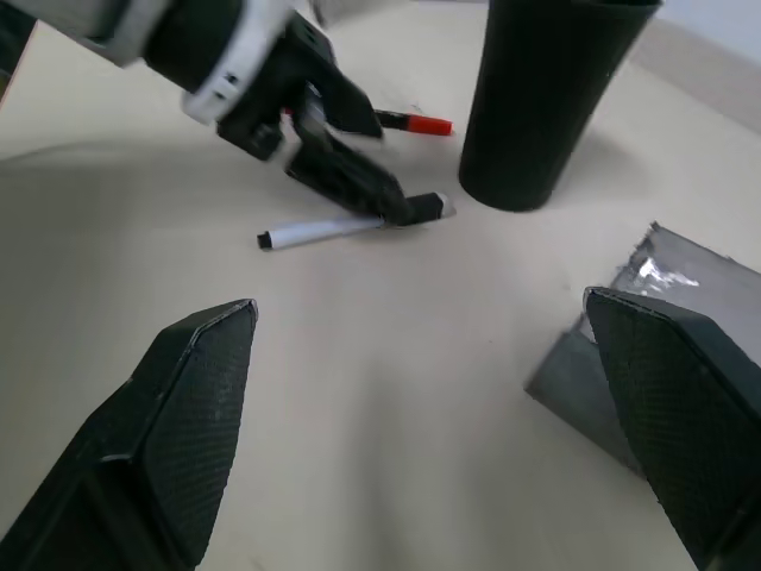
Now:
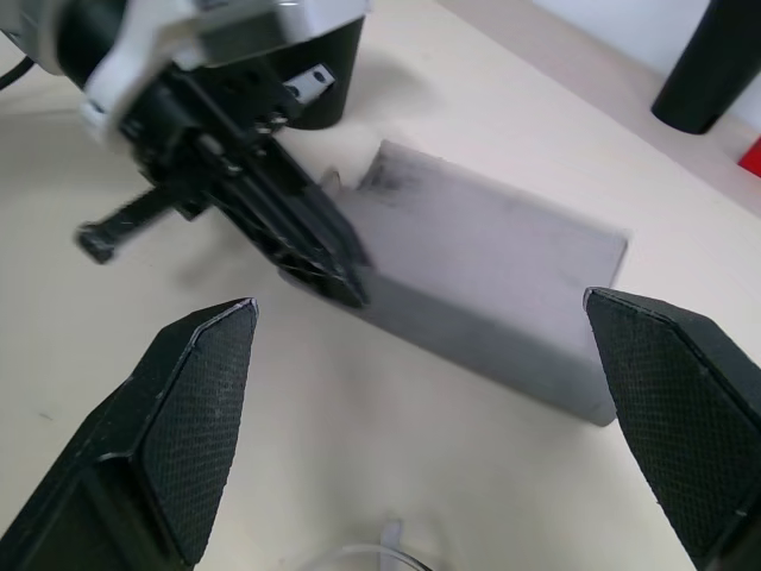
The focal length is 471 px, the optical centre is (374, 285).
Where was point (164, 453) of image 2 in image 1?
on the gripper
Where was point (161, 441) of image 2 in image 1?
on the gripper
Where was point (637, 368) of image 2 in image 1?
on the gripper
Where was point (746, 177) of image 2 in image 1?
out of view
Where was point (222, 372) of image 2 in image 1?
on the gripper
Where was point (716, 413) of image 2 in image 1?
on the gripper
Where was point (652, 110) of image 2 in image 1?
out of view
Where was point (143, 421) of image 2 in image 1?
on the gripper
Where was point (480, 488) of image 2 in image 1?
out of view
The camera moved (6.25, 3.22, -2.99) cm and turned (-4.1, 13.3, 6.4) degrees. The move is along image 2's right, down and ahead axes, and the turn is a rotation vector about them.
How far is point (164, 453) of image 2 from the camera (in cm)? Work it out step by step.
Same point in image 1: it moves with the camera, so can't triangulate
Depth by eye: about 6.1 cm
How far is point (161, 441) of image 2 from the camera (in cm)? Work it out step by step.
Same point in image 1: it moves with the camera, so can't triangulate
Depth by eye: about 6.1 cm
